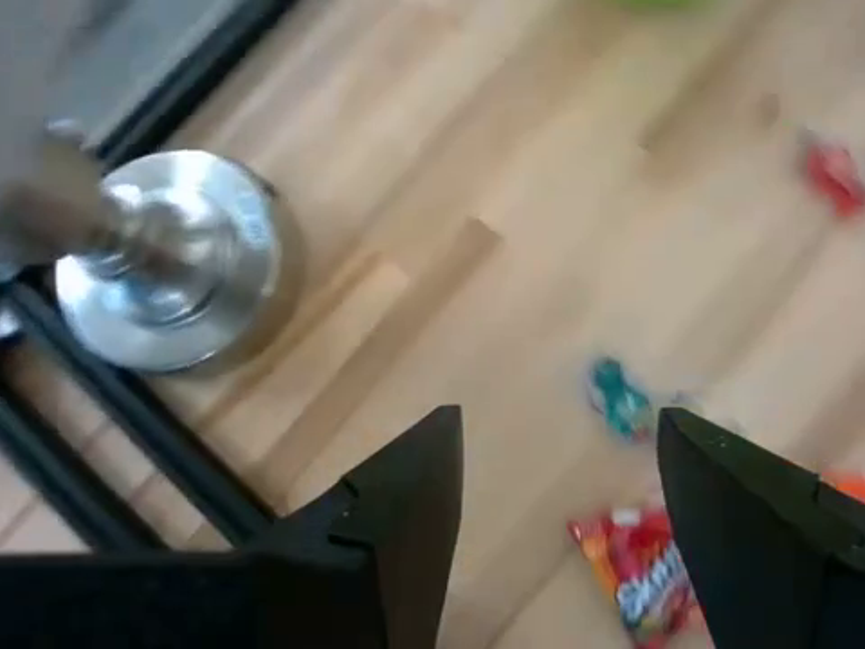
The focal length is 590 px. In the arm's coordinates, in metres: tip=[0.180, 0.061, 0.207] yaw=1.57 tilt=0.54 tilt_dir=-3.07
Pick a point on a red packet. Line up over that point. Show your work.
Red packet: pixel (637, 568)
Where the gripper would land: (548, 440)
Error right in the picture ≈ 0.042 m
Error up in the picture ≈ -0.064 m
Picture right, in the arm's axes = (cos(yaw), sin(yaw)) = (cos(1.57), sin(1.57)) = (0.001, 1.000)
Picture up, in the arm's axes = (-sin(yaw), cos(yaw)) = (-1.000, 0.001)
Move = error right · picture right + error up · picture up = 0.042 · (0.001, 1.000) + (-0.064) · (-1.000, 0.001) = (0.064, 0.042) m
Goal = tip + move = (0.180, 0.061) + (0.064, 0.042) = (0.244, 0.103) m
Distance to move = √(0.064² + 0.042²) = 0.077 m
Lined up to begin with (within 0.02 m)? 0.077 ≥ 0.02, so no
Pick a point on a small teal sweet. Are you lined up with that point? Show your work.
Small teal sweet: pixel (615, 397)
Where the gripper would land: (548, 440)
Error right in the picture ≈ 0.037 m
Error up in the picture ≈ 0.022 m
Picture right, in the arm's axes = (cos(yaw), sin(yaw)) = (cos(1.57), sin(1.57)) = (0.001, 1.000)
Picture up, in the arm's axes = (-sin(yaw), cos(yaw)) = (-1.000, 0.001)
Move = error right · picture right + error up · picture up = 0.037 · (0.001, 1.000) + 0.022 · (-1.000, 0.001) = (-0.022, 0.037) m
Goal = tip + move = (0.180, 0.061) + (-0.022, 0.037) = (0.158, 0.098) m
Distance to move = √((-0.022)² + 0.037²) = 0.043 m
Lined up (within 0.02 m)? 0.043 ≥ 0.02, so no
